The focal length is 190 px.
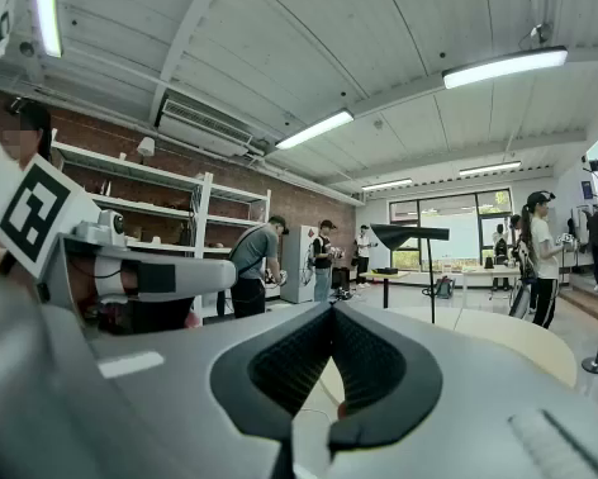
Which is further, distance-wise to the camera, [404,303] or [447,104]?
[404,303]

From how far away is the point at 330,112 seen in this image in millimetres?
1932

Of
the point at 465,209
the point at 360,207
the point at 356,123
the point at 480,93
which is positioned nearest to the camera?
the point at 480,93

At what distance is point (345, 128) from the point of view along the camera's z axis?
2251 mm

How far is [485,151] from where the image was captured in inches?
73.44

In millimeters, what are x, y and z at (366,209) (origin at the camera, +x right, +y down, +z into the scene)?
(1912, -824, 5132)

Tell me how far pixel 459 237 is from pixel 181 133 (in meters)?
5.686

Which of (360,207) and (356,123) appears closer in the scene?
(356,123)

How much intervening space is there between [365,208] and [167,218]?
15.185ft

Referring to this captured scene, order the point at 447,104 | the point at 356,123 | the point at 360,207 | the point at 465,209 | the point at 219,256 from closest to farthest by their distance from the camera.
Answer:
the point at 447,104, the point at 356,123, the point at 219,256, the point at 465,209, the point at 360,207

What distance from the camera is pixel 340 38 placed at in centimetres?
97.6

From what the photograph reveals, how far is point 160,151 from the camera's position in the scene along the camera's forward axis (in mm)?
2247

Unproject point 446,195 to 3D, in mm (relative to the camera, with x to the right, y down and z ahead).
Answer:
(3552, -978, 3698)

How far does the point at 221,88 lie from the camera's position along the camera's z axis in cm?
165.5

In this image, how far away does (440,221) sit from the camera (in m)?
3.894

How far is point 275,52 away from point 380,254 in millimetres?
4859

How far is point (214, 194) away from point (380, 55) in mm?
2640

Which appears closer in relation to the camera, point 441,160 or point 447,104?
point 447,104

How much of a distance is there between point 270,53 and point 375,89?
108.0cm

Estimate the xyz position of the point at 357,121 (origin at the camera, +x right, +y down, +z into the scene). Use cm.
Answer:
(71.2, -149.7, 204.9)

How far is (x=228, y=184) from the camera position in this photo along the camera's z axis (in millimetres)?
2956

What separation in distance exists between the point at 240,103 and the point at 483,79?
2449 mm

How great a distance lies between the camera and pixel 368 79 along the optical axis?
1347mm
